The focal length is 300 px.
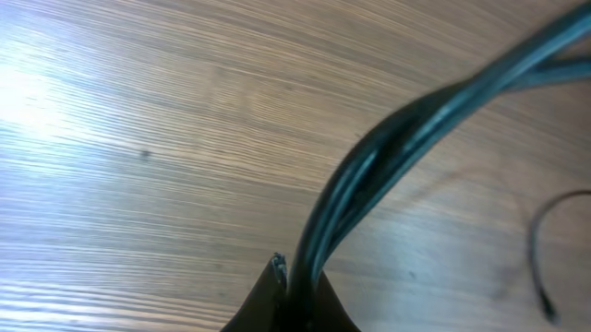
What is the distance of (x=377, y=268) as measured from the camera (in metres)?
0.333

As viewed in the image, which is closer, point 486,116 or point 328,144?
point 328,144

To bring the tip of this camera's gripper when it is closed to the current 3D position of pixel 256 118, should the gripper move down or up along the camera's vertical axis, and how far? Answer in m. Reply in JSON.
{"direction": "up", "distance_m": 0.082}

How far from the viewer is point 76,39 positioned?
0.854ft

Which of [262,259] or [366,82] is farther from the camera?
[366,82]

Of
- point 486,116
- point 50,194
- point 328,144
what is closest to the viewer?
point 50,194

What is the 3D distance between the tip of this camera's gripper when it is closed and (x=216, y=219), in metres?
0.206

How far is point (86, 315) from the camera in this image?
0.251 meters

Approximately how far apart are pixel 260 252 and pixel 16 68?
0.263 metres

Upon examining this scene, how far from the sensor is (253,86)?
30.4 centimetres

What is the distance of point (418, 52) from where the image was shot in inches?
14.36

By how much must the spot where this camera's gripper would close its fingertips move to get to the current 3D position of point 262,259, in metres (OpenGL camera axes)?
(-0.032, -0.058, -0.201)

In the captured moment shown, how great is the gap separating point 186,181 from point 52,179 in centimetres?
10.8

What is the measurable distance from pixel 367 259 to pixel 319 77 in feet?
0.677

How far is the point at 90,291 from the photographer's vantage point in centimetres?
25.3

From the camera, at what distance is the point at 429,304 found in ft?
1.148

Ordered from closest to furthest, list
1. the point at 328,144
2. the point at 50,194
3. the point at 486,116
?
1. the point at 50,194
2. the point at 328,144
3. the point at 486,116

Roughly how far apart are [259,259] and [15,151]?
22.6 centimetres

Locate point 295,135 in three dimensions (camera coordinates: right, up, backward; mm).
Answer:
(0, 33, -313)

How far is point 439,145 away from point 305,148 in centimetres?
17.3

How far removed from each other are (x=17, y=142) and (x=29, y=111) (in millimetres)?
28

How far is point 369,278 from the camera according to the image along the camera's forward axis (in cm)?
32.9

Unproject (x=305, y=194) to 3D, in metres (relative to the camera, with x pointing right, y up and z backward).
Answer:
(0.009, -0.028, -0.313)

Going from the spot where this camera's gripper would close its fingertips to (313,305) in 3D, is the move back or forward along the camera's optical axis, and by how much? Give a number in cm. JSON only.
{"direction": "back", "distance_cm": 3.1}

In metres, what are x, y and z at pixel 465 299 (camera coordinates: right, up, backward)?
(0.209, -0.163, -0.365)

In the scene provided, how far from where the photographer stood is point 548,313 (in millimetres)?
403

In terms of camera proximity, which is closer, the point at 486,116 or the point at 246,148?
the point at 246,148
